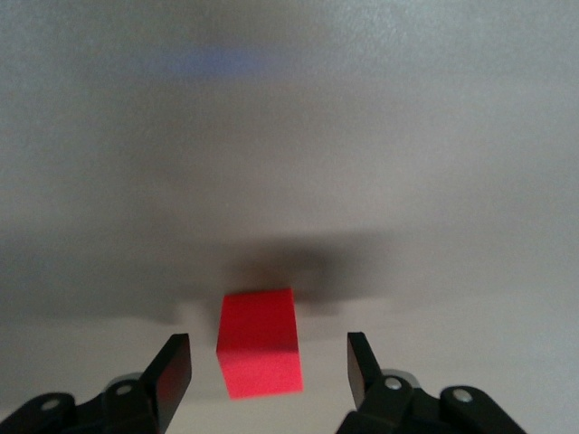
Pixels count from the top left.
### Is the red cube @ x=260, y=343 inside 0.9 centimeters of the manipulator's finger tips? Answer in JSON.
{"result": false}

